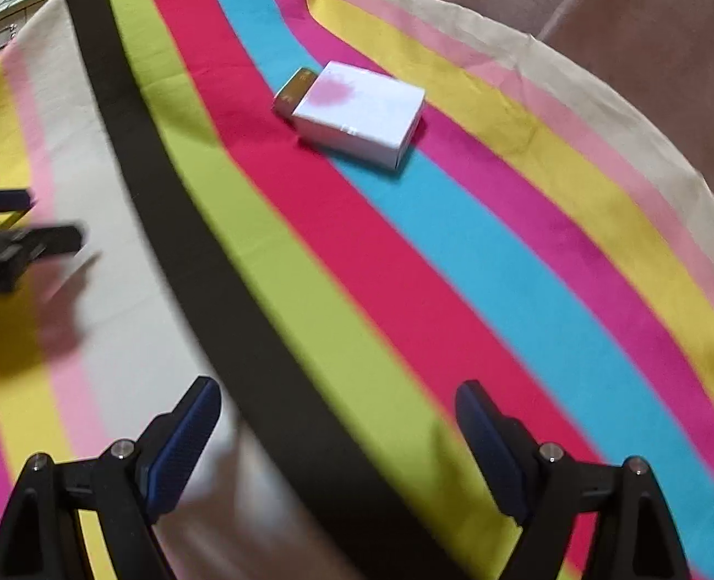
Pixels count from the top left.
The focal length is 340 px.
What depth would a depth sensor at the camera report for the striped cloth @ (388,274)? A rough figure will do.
Estimated at 18 cm.

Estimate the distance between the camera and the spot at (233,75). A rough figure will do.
It's roughly 21 cm from the lens.

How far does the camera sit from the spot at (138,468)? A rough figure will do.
Estimated at 6 cm.

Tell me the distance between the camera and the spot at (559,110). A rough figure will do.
Its depth is about 20 cm.

